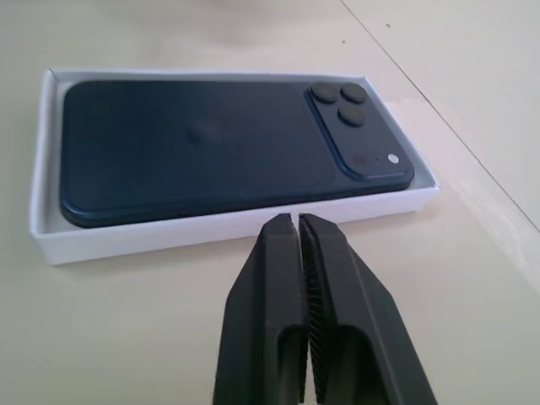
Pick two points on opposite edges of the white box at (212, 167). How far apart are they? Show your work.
Actual size ≈ 18.4 cm
Endpoints: (35, 167), (428, 167)
Apparent size = 428 - 35 = 393 px
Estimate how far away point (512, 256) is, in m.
0.178
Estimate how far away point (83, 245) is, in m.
0.120
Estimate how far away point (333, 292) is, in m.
0.064
